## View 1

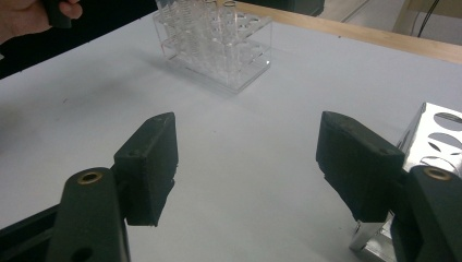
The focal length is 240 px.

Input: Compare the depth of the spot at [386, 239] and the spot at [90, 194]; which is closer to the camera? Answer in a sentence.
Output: For the spot at [386, 239] versus the spot at [90, 194], closer to the camera is the spot at [90, 194].
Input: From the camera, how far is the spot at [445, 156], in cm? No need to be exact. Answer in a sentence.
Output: The distance from the camera to the spot at [445, 156] comes out to 14 cm.
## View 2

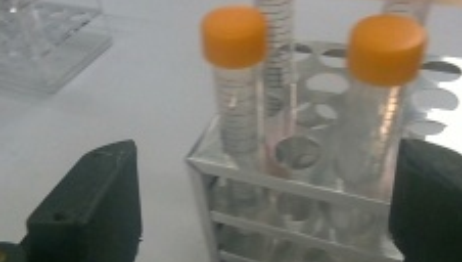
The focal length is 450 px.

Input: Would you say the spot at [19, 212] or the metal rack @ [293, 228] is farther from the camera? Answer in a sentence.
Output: Comparing the spot at [19, 212] with the metal rack @ [293, 228], the object at greater depth is the spot at [19, 212].
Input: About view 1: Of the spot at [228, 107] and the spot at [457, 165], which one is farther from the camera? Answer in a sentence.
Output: Seen from the camera, of the spot at [457, 165] and the spot at [228, 107] the further one is the spot at [228, 107].
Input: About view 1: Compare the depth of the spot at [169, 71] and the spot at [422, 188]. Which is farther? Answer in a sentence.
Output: Comparing the spot at [169, 71] with the spot at [422, 188], the object at greater depth is the spot at [169, 71].
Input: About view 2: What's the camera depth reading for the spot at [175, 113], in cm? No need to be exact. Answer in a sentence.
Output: The spot at [175, 113] has a depth from the camera of 32 cm.
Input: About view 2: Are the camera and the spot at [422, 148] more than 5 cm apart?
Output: Yes.
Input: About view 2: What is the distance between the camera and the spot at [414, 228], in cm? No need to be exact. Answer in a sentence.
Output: In camera coordinates, the spot at [414, 228] has a depth of 9 cm.
